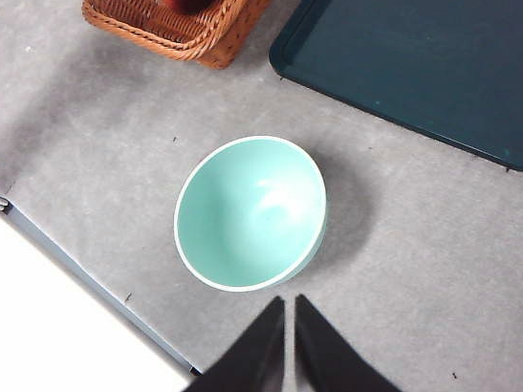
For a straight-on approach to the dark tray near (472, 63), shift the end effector 0.15 m to the right and 0.05 m up.
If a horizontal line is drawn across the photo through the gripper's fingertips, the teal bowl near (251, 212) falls above it.
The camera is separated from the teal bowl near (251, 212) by 0.36 m.
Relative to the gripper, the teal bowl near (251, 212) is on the left.
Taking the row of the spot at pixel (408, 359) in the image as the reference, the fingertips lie above it.
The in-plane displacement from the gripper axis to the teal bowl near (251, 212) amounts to 0.03 m to the left and 0.06 m down.
